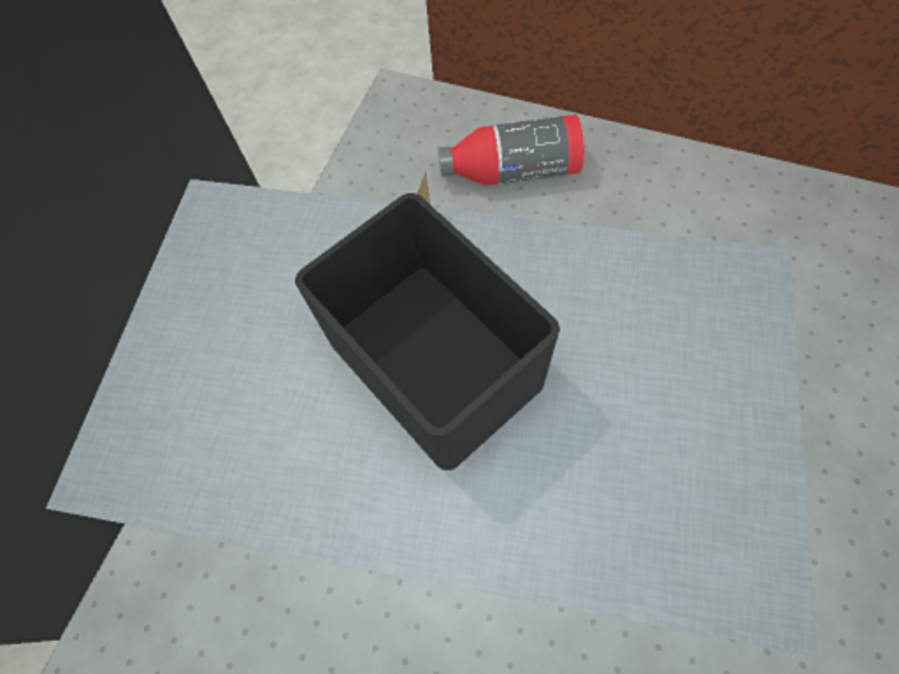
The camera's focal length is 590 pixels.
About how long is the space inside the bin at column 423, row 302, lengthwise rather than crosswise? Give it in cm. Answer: 16.6 centimetres
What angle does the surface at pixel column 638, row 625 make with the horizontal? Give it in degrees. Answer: 4°
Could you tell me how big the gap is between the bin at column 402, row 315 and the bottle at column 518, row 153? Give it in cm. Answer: 9.4 centimetres
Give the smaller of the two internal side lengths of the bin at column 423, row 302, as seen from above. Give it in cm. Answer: 11.6 centimetres
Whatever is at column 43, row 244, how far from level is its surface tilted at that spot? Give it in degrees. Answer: 90°
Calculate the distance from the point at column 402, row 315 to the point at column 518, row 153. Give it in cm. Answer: 19.8 centimetres
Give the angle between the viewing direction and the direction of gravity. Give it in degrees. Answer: 24°
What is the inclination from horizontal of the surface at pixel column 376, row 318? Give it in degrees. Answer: 1°
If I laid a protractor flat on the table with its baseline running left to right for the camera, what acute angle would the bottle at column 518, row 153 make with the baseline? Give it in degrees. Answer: 7°
